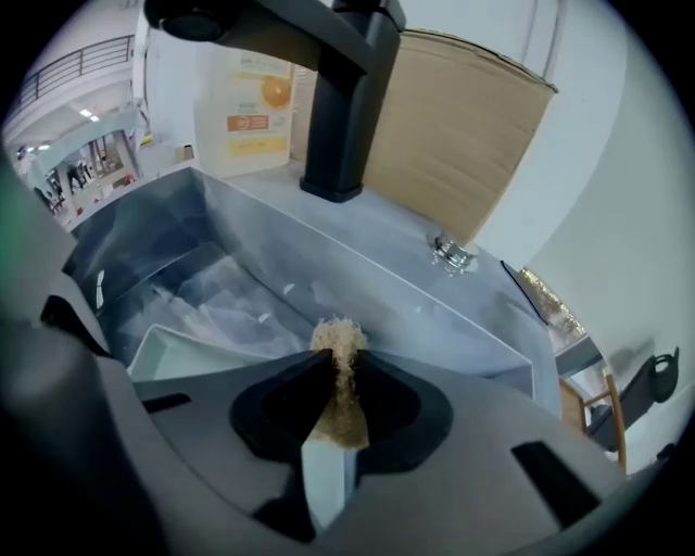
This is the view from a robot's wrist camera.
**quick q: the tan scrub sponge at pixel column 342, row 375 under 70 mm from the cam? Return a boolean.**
False

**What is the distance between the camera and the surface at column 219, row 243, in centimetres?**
23.4 cm.

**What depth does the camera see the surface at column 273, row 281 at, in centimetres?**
18.7 cm.

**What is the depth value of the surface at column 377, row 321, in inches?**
4.8 in.

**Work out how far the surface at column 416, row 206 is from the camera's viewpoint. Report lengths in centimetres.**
18.2 cm.

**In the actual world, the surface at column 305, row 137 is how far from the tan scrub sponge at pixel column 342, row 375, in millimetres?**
262 mm.

